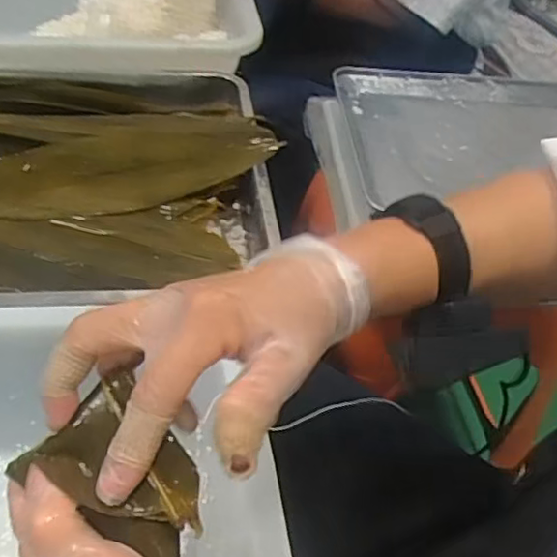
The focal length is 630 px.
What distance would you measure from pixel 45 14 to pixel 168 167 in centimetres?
61.2

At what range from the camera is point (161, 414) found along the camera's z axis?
25.5 cm

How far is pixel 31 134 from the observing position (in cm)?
69.0

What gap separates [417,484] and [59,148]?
1.641 feet

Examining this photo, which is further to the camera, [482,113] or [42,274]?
[482,113]

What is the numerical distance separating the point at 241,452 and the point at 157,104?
637 millimetres

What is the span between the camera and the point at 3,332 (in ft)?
1.614

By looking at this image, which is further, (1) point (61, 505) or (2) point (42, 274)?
(2) point (42, 274)

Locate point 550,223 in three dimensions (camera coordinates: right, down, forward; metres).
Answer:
(0.143, -0.028, 0.347)

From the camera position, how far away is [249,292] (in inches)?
11.04

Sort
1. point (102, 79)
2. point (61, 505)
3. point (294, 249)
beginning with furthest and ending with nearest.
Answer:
point (102, 79), point (294, 249), point (61, 505)

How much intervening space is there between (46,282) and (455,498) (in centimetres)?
40.9

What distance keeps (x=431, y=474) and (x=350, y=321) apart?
0.851 ft

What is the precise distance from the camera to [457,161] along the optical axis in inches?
25.22

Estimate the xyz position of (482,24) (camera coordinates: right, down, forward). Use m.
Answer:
(0.322, -0.404, 1.049)

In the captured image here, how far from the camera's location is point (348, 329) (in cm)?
31.3

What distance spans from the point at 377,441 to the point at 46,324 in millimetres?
290

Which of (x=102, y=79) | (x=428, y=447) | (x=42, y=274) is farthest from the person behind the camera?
(x=102, y=79)

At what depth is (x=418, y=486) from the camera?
1.654 ft

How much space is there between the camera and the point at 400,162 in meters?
0.628

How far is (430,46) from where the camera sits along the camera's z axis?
1.016m

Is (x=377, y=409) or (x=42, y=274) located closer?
(x=377, y=409)

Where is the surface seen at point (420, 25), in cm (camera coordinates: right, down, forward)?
(20.9, -37.6, 97.1)
